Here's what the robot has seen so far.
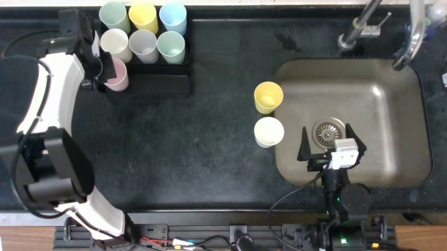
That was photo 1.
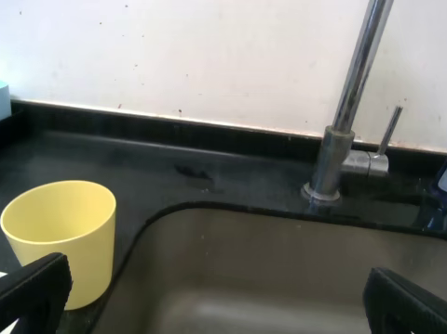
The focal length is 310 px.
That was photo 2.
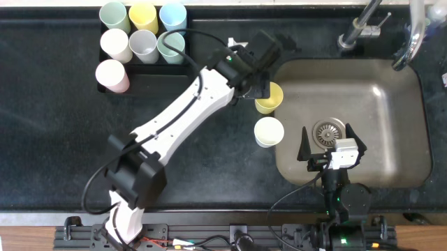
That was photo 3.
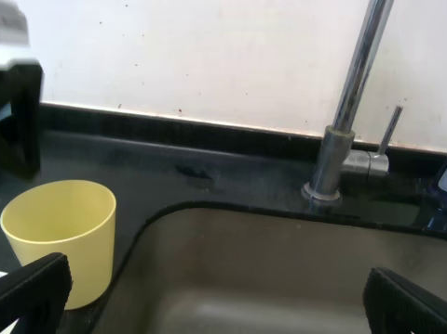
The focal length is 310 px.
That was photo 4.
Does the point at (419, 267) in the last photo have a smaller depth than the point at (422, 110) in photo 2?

Yes.

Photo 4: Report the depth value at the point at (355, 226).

~38.9 cm.

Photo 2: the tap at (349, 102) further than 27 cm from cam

Yes.

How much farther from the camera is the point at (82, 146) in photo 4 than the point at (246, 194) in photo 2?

6.9 cm.

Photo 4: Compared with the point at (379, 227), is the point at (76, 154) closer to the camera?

No.

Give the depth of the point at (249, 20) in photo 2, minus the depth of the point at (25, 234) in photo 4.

20.5 cm.

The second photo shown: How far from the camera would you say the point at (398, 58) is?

~44.1 cm.

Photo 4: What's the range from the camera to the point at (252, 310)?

~45.2 cm.

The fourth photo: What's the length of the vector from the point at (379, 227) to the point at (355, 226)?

~3.0 cm.

